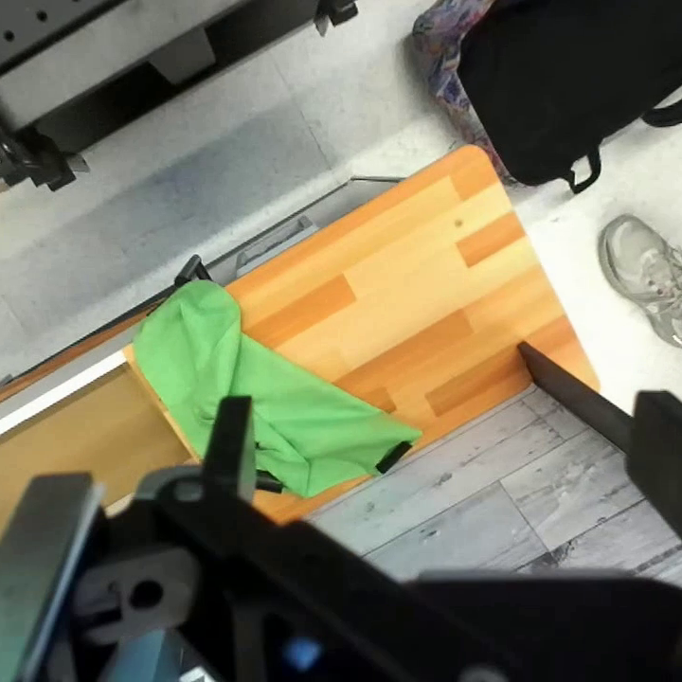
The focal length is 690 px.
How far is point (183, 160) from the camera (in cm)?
119.3
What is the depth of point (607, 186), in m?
1.226
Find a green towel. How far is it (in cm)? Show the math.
Location: (325, 434)
Edge pixels: (143, 323), (355, 477)
Apparent span = √((355 - 143)² + (477 - 323)²) = 262 px
True span ≈ 26.2 cm
Distance from the camera = focal length · true span / apparent span = 690 · 26.2 / 262 = 69.0 cm
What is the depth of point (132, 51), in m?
0.481
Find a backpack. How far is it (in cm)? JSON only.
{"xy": [548, 69], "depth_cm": 102.0}
